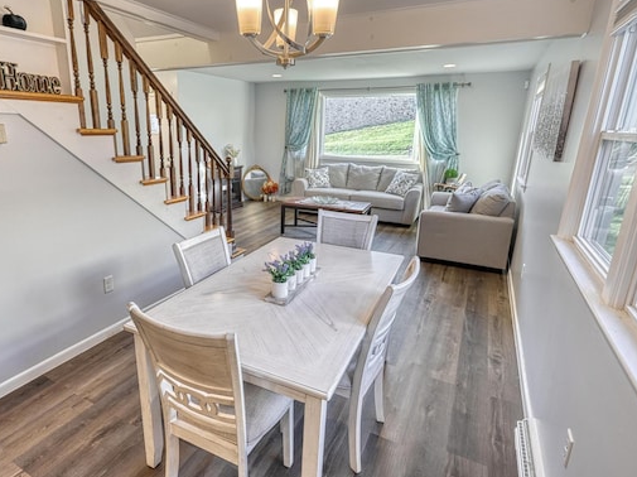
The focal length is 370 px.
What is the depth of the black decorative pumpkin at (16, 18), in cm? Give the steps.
Edge pixels: (1, 18), (27, 24)
Actual span ≈ 14.7 cm
Span in pixels = √((27 - 1)² + (24 - 18)²) = 27 px
Depth = focal length × actual span / span in pixels = 370 × 14.7 / 27 = 201.4 cm
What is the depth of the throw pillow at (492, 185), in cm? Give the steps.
Edge pixels: (480, 187), (503, 182)
Actual span ≈ 29.3 cm
Span in pixels = √((503 - 480)² + (187 - 182)²) = 24 px
Depth = focal length × actual span / span in pixels = 370 × 29.3 / 24 = 451.7 cm
